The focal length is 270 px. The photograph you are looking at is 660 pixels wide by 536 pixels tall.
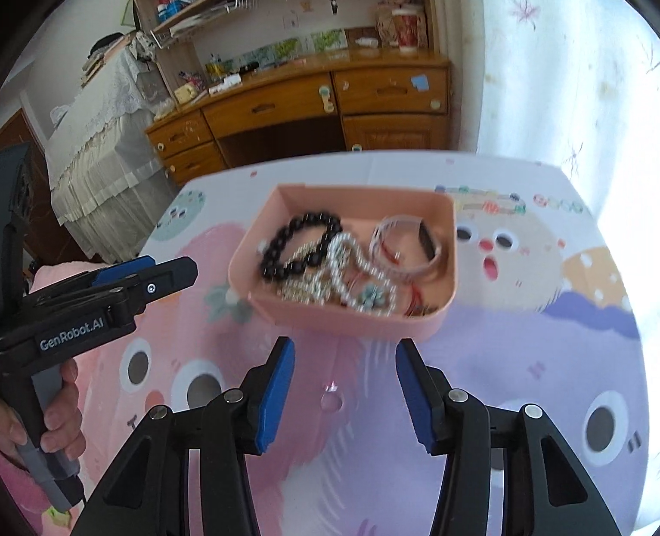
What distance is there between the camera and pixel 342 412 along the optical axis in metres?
0.168

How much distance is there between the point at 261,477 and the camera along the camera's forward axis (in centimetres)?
14.7

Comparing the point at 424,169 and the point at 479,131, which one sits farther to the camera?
the point at 479,131

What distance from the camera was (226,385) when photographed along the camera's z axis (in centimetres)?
19.8

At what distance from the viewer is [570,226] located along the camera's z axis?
212mm

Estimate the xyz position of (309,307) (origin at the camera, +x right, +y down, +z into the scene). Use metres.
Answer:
(-0.013, 0.026, 0.174)

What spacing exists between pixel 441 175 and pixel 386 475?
0.319 meters

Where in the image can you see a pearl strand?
(354, 261)

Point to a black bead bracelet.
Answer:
(290, 248)

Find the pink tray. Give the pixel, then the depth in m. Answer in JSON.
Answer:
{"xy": [354, 319], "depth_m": 0.172}

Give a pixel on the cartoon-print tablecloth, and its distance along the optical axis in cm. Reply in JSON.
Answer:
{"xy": [548, 330], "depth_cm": 16.0}

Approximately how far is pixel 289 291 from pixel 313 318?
0.129 ft

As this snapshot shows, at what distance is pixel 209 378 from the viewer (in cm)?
20.5

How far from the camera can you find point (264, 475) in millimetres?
148

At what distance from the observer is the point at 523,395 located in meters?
0.139

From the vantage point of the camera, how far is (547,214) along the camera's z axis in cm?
22.7

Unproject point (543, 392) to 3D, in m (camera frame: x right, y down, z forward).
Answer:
(0.161, 0.093, 0.134)

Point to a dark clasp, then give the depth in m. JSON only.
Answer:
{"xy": [427, 241], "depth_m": 0.215}

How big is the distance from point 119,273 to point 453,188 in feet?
1.125

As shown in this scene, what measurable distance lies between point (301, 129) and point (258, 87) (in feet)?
0.823

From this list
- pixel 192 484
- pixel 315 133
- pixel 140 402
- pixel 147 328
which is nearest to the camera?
pixel 192 484

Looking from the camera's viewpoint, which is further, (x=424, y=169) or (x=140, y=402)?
(x=424, y=169)
